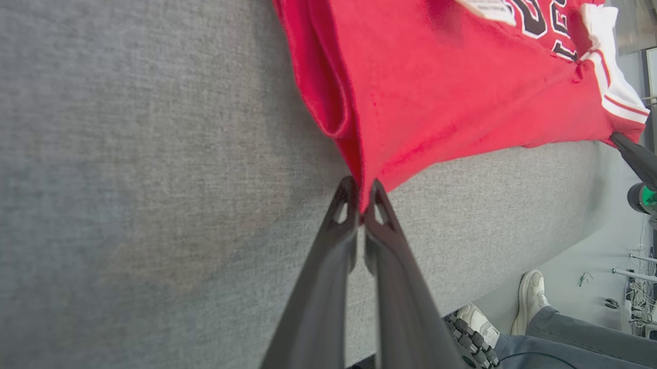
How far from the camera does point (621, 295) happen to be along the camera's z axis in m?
1.759

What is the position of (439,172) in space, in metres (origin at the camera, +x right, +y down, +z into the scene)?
(0.060, -0.007, 0.153)

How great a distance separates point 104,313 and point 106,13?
79 millimetres

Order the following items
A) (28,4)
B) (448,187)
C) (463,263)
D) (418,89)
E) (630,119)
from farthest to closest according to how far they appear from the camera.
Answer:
(630,119), (463,263), (448,187), (418,89), (28,4)

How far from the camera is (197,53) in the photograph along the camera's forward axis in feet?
0.279

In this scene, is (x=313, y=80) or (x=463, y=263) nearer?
(x=313, y=80)

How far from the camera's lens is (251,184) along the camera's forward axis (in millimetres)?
99

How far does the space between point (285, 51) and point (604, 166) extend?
467mm

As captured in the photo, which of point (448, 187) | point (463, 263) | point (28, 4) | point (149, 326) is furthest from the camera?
point (463, 263)

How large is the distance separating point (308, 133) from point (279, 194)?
2.5cm

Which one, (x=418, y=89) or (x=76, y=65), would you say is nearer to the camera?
(x=76, y=65)

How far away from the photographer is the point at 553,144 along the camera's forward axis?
0.794 ft

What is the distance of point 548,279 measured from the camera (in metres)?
1.077

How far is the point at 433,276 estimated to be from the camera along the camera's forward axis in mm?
170

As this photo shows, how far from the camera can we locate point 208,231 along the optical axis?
0.094 metres

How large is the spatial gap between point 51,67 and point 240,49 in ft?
0.153

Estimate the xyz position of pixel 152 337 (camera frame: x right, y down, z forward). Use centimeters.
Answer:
(-5.3, 4.6, 9.2)

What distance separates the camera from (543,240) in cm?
27.0

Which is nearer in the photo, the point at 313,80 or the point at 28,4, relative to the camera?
the point at 28,4

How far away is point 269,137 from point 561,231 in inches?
13.42

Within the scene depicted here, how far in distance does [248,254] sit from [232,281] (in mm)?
10

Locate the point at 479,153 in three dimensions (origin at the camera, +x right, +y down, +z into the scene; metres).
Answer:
(0.092, -0.019, 0.170)

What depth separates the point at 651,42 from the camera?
2519 millimetres
